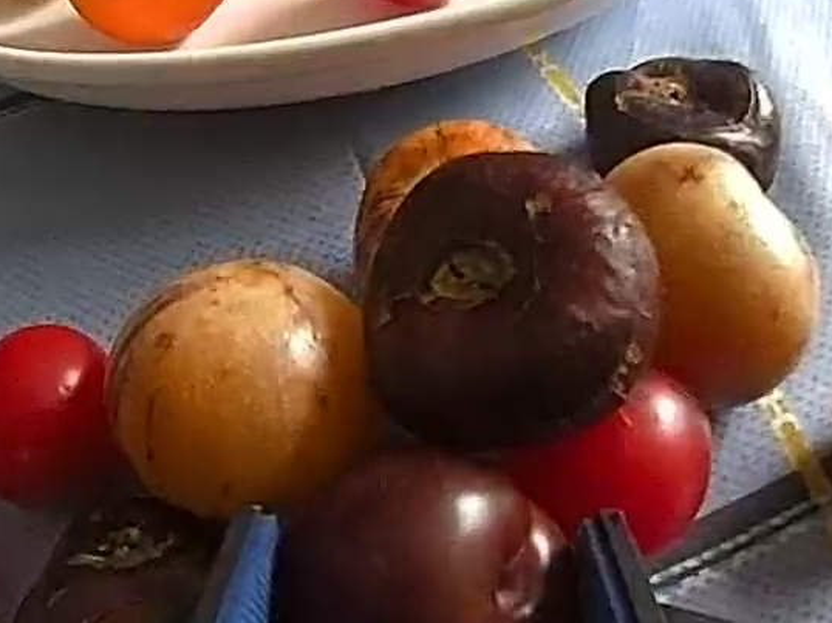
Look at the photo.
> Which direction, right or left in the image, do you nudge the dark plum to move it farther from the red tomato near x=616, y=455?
left
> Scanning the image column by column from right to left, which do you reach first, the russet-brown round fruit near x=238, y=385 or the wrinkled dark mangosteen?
the wrinkled dark mangosteen
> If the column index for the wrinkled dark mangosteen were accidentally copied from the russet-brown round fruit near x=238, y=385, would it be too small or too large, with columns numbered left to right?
too small
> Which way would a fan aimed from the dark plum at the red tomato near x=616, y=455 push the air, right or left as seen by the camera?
right
